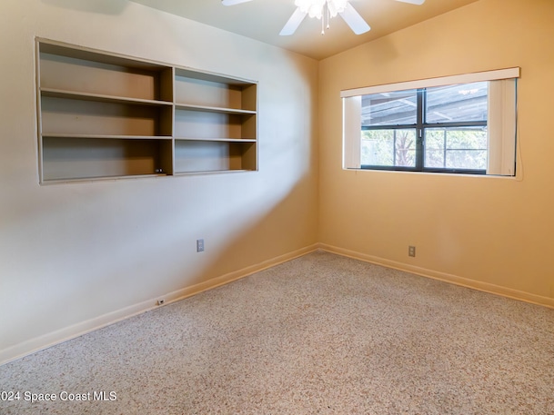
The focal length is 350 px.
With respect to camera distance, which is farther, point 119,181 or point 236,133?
point 236,133

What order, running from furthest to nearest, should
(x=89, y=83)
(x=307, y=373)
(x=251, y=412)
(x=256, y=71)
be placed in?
(x=256, y=71)
(x=89, y=83)
(x=307, y=373)
(x=251, y=412)

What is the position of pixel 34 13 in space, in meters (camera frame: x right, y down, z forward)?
(-1.57, -1.26, 2.29)

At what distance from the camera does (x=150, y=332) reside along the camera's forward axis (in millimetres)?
2629

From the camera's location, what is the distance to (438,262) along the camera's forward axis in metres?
3.72

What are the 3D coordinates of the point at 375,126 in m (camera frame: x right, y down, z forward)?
(1.17, -0.97, 4.25)

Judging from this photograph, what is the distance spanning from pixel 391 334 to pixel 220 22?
3026 millimetres

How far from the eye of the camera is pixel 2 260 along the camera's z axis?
7.34 feet

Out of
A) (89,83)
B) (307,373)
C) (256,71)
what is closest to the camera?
(307,373)

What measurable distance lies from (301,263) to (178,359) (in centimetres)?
220

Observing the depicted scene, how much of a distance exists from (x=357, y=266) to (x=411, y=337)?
5.30 feet

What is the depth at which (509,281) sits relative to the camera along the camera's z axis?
3.28 metres

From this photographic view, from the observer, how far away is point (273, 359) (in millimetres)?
2275

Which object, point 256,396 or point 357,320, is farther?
point 357,320

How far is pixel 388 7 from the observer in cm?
318

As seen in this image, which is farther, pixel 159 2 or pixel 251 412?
pixel 159 2

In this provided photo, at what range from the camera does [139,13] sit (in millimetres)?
2807

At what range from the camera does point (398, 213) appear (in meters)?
4.00

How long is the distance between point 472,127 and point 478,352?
2181 millimetres

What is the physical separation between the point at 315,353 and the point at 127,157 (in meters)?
2.20

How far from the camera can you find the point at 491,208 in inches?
131

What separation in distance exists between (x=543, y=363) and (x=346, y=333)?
1.21 m

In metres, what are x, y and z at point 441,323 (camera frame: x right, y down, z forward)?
(1.27, 0.90, 2.74)
